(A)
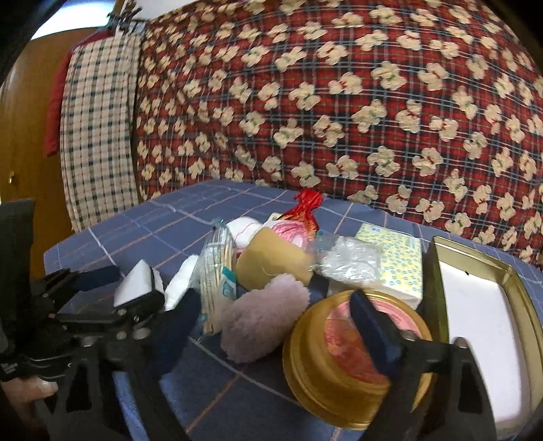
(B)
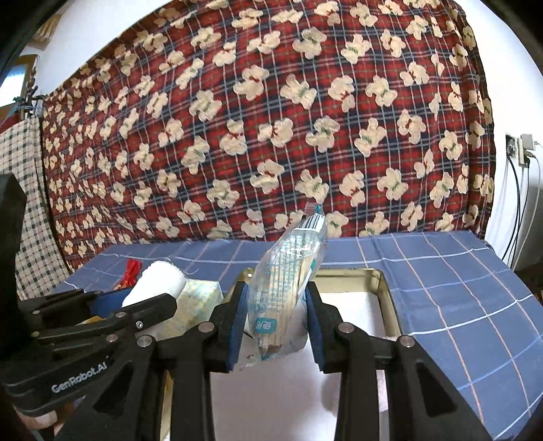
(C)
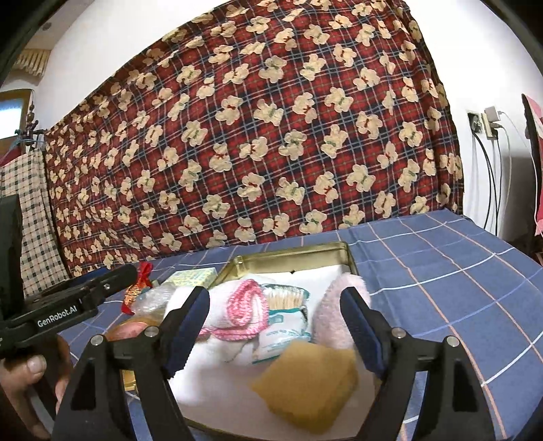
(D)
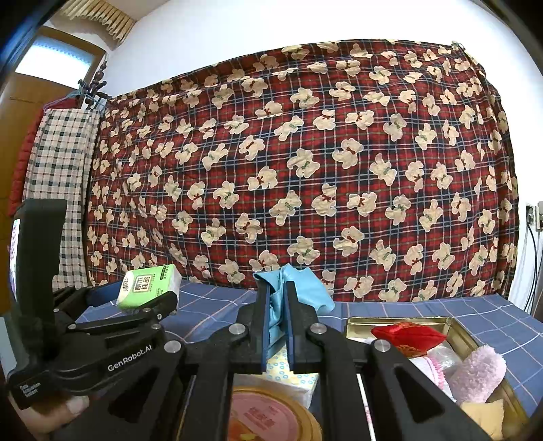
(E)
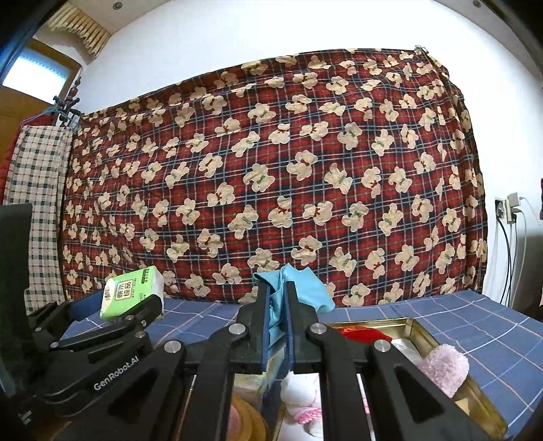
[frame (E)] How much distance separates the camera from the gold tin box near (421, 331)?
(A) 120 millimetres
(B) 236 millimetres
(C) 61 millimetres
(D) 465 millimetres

(B) 236 millimetres

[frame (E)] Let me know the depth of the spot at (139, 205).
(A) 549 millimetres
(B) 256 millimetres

(A) 549 millimetres

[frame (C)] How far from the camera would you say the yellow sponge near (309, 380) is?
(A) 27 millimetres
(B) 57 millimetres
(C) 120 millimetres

(C) 120 millimetres

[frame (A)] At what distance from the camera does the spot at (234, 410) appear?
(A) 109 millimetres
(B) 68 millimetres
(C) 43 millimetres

(A) 109 millimetres

